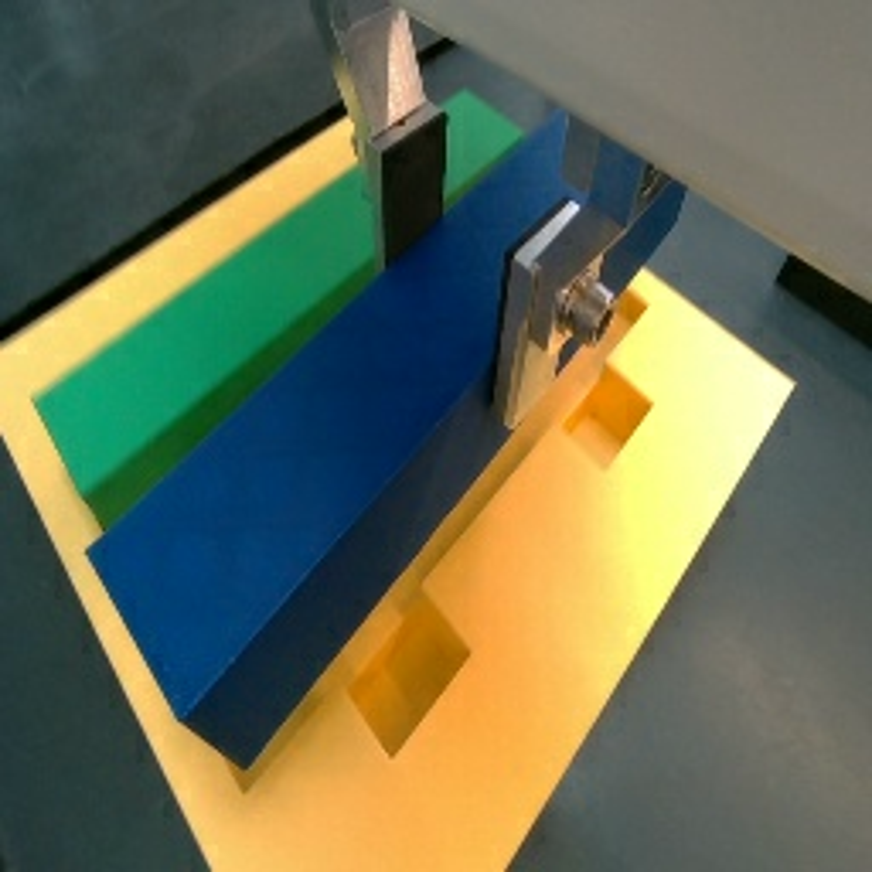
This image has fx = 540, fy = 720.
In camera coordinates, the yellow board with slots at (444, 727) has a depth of 15.3 cm.
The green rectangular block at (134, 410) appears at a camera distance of 16.7 cm.
